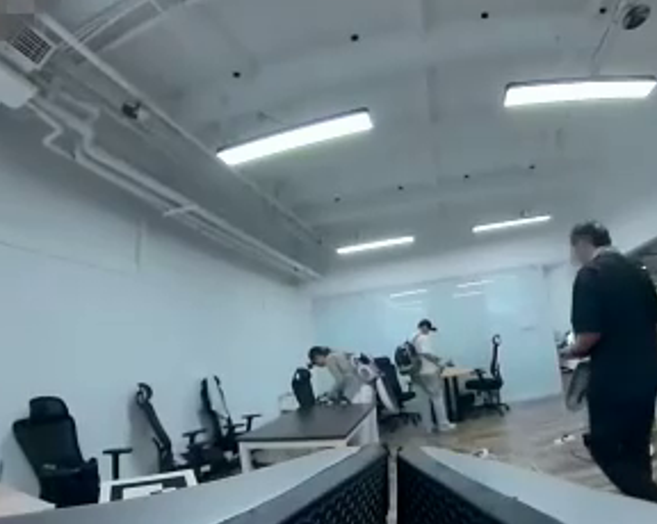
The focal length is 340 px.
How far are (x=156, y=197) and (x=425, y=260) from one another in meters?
3.870

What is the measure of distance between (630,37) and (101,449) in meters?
5.428

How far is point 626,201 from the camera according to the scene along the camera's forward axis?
144.79 inches

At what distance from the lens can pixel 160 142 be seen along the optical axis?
3.244 metres

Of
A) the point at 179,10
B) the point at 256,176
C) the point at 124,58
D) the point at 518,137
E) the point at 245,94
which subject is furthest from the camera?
the point at 256,176

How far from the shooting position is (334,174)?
458.1cm

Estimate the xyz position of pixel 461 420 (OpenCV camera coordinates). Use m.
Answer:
(1.831, 2.259, 4.343)

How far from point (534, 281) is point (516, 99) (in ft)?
11.677

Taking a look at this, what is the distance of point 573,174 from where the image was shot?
14.743ft

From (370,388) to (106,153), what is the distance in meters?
3.082

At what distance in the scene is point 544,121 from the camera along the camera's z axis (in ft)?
10.948

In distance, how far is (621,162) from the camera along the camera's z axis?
11.800 feet

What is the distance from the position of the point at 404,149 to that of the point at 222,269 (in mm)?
2734

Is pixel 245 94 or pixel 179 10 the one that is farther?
pixel 245 94

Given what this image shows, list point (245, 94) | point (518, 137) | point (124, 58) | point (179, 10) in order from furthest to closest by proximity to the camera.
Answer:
point (518, 137), point (245, 94), point (124, 58), point (179, 10)

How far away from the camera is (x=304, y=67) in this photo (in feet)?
8.885

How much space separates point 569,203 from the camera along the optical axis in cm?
456.7

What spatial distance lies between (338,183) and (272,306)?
2145mm

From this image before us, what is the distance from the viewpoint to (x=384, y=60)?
2536 mm

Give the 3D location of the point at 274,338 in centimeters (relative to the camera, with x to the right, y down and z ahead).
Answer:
(-83.7, 116.2, 527.2)

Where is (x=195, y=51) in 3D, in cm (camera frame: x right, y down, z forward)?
(-107.5, -161.8, 245.6)

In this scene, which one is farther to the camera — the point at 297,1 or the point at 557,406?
the point at 557,406

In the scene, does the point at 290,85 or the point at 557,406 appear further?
the point at 557,406
